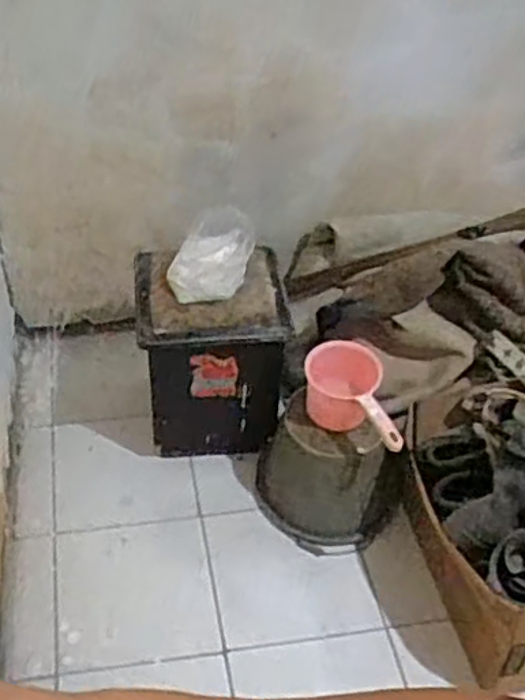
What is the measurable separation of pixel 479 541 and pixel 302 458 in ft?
1.216

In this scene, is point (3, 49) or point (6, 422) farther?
point (6, 422)

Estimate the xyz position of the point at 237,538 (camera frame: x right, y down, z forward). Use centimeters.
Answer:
(-5.0, 37.2, 162.1)

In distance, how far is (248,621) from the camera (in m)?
1.505

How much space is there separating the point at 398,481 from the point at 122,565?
54.8cm

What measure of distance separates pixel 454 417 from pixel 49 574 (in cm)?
81.8

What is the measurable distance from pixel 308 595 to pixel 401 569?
0.585ft

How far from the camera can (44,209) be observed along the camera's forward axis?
1762 mm

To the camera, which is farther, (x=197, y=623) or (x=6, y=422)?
(x=6, y=422)

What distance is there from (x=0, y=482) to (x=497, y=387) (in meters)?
0.947

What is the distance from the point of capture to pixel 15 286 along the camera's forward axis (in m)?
1.837

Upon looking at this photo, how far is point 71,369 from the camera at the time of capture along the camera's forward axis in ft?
6.279

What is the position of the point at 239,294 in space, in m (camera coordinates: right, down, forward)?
(-0.046, -0.104, 1.549)

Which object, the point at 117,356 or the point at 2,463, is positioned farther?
the point at 117,356

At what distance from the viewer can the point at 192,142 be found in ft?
5.854

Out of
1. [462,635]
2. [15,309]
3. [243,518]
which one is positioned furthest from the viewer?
[15,309]

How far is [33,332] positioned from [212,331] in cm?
58.9

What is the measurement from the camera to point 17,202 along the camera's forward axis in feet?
5.622

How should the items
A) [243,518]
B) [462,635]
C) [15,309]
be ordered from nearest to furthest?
[462,635]
[243,518]
[15,309]

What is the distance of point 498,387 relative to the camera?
154.1cm

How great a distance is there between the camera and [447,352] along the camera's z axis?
171.1cm

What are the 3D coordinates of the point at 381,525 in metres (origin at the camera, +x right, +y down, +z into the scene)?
(0.221, 0.331, 1.578)

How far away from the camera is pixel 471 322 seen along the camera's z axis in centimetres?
170.7
